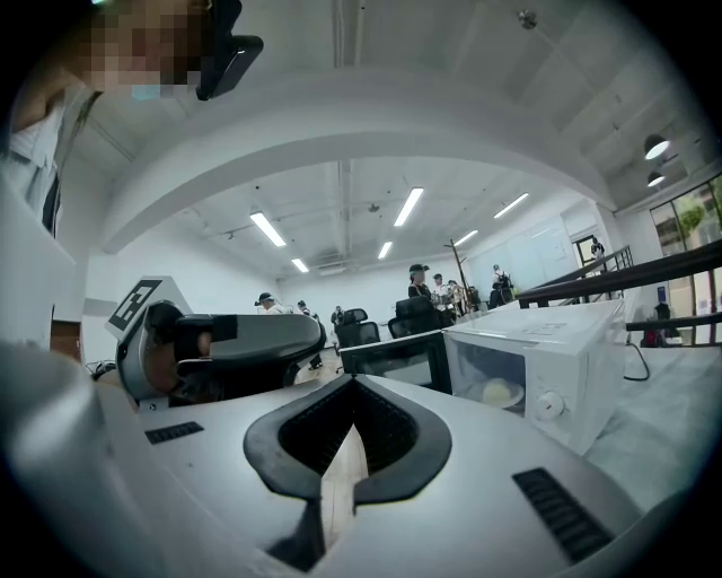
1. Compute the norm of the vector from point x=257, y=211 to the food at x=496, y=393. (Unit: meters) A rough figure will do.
3.2
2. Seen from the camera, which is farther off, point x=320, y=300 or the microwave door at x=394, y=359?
point x=320, y=300
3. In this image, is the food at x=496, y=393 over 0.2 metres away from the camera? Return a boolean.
true
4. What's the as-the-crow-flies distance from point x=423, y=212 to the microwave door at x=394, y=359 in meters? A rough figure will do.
4.5
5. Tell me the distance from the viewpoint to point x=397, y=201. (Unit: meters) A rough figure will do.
3.7
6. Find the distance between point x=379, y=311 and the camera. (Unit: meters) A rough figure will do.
5.1
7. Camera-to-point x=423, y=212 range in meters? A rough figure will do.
4.1
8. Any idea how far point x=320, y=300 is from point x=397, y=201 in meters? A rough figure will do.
3.6
